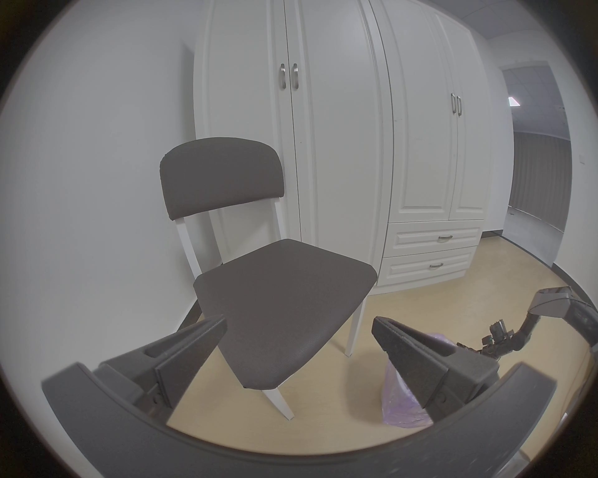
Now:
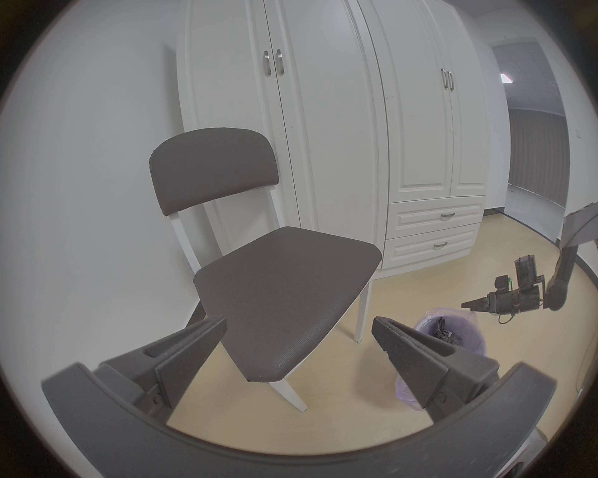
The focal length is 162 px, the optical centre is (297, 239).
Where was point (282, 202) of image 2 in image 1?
[285, 214]
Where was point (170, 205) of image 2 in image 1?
[177, 210]
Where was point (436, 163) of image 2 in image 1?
[437, 186]
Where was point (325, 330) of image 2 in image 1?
[318, 344]
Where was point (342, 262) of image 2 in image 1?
[339, 280]
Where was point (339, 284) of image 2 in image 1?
[334, 301]
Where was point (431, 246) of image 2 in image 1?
[427, 267]
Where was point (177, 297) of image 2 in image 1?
[173, 298]
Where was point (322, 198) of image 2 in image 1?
[324, 214]
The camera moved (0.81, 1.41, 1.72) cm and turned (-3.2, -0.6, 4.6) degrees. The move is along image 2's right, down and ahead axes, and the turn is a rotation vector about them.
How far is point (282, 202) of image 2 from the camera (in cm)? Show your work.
Match in image 1: (285, 214)
Lens distortion: small
With the camera's turn undone = (285, 214) rotated by (3.2, 0.6, -4.6) degrees = (284, 206)
Disparity in y = 206 − 202 = 4 px, too small to triangulate
Depth ≈ 64.0 cm
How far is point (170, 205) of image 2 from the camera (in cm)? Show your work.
Match in image 1: (177, 210)
Lens distortion: too large to triangulate
Depth ≈ 33.3 cm
